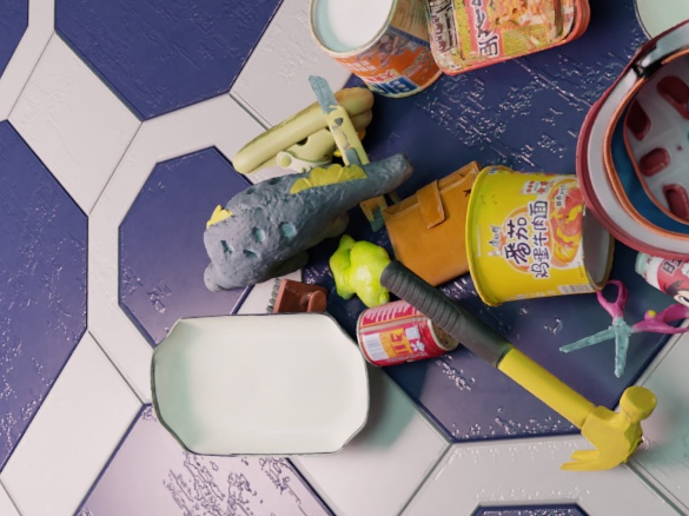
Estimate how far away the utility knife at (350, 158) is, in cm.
120.5
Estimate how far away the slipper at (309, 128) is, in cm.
126.8
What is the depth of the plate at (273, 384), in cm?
121.1
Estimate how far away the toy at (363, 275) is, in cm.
121.0
